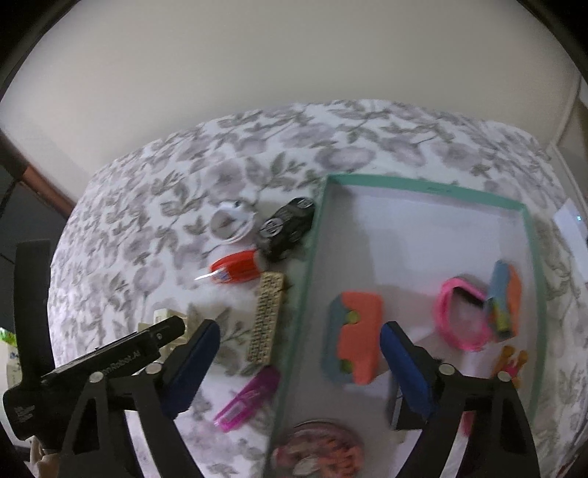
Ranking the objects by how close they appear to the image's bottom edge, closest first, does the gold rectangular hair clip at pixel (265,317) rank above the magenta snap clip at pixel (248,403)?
no
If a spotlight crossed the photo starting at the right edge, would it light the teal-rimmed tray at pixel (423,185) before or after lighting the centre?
before
